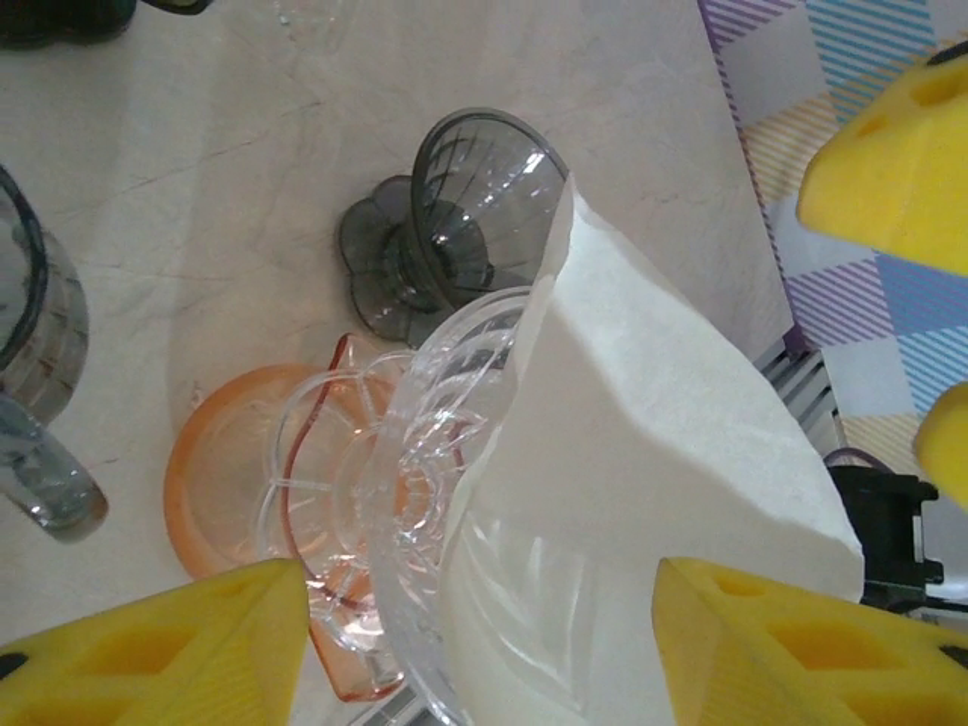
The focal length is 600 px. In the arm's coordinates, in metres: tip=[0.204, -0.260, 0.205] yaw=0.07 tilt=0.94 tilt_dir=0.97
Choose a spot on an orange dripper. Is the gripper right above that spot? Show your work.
Orange dripper: pixel (229, 471)
Going straight down, the gripper lands at: (170, 538)
Error right in the picture ≈ 0.020 m
Error up in the picture ≈ 0.027 m
Picture right, in the arm's axes = (cos(yaw), sin(yaw)) = (cos(0.07), sin(0.07)) = (0.998, 0.070)
Picture up, in the arm's axes = (-sin(yaw), cos(yaw)) = (-0.070, 0.998)
Move = error right × picture right + error up × picture up = 0.020 × (0.998, 0.070) + 0.027 × (-0.070, 0.998) = (0.018, 0.028) m
New position = tip + move = (0.204, -0.260) + (0.018, 0.028) = (0.222, -0.232) m
Length of the move = √(0.018² + 0.028²) = 0.033 m
Lined up (within 0.02 m)? 0.033 ≥ 0.02, so no
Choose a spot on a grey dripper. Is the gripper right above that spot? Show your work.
Grey dripper: pixel (456, 212)
Going straight down, the gripper lands at: (170, 538)
Error right in the picture ≈ 0.110 m
Error up in the picture ≈ 0.159 m
Picture right, in the arm's axes = (cos(yaw), sin(yaw)) = (cos(0.07), sin(0.07)) = (0.998, 0.070)
Picture up, in the arm's axes = (-sin(yaw), cos(yaw)) = (-0.070, 0.998)
Move = error right × picture right + error up × picture up = 0.110 × (0.998, 0.070) + 0.159 × (-0.070, 0.998) = (0.099, 0.166) m
New position = tip + move = (0.204, -0.260) + (0.099, 0.166) = (0.303, -0.094) m
Length of the move = √(0.099² + 0.166²) = 0.193 m
Lined up (within 0.02 m)? 0.193 ≥ 0.02, so no
